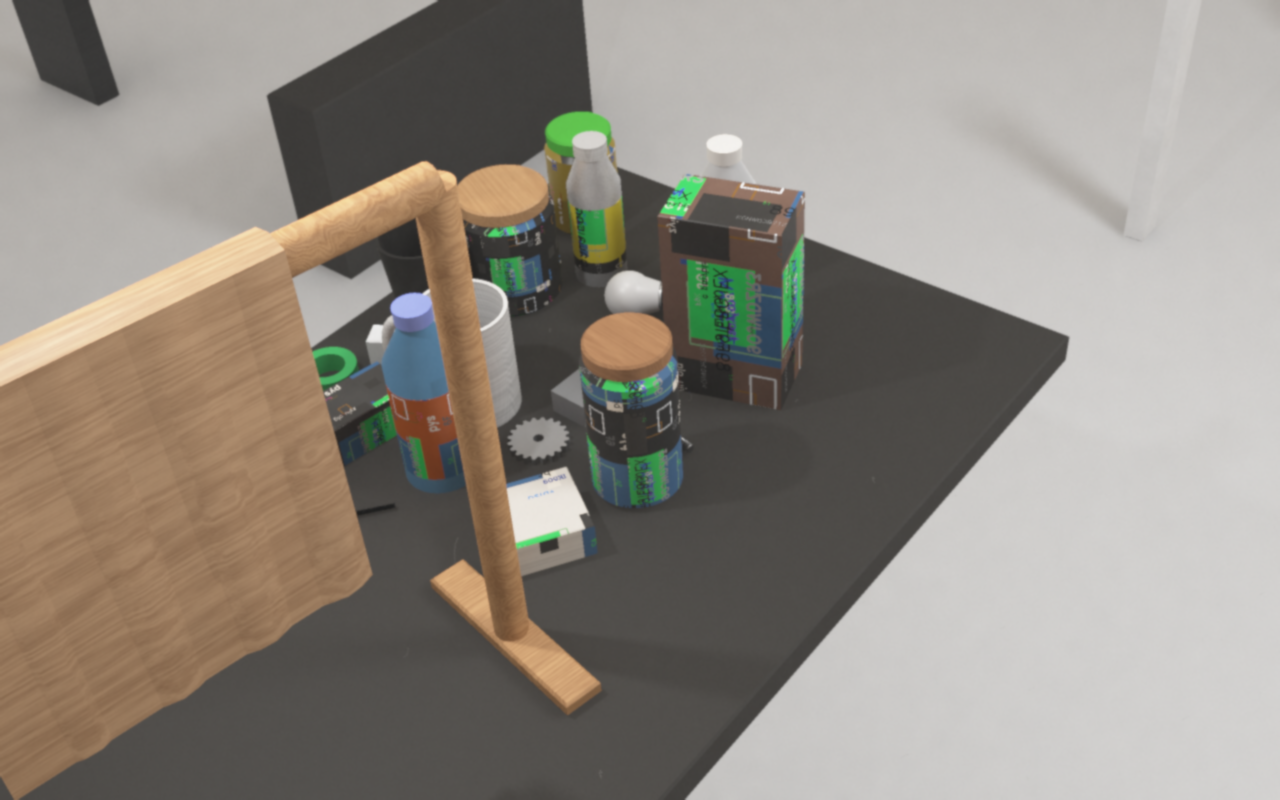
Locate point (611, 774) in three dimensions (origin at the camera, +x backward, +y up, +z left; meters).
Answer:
(-0.953, -0.244, 0.019)

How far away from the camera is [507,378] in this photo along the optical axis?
1200mm

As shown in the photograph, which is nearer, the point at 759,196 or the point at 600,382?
the point at 600,382

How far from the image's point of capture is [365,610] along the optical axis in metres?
1.073

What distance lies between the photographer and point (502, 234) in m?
1.267

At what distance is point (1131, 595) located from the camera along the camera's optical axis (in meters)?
1.971

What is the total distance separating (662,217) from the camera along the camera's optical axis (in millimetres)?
1128

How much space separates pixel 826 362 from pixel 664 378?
0.244 m

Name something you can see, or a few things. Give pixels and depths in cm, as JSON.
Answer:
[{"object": "bulb", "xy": [633, 294], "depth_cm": 128.7}, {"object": "box", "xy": [549, 521], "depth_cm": 108.8}]

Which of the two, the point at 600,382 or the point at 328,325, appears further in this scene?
the point at 328,325

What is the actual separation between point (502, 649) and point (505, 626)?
0.068 ft

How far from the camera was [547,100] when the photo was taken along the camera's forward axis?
2877mm

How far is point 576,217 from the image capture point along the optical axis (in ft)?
4.315

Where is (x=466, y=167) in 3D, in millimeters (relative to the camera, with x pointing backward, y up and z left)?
(-2761, 438, 327)

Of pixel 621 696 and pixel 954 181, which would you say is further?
pixel 954 181

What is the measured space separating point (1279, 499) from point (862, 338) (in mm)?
1100

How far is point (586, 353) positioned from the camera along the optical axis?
1056mm

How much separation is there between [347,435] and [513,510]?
170 millimetres
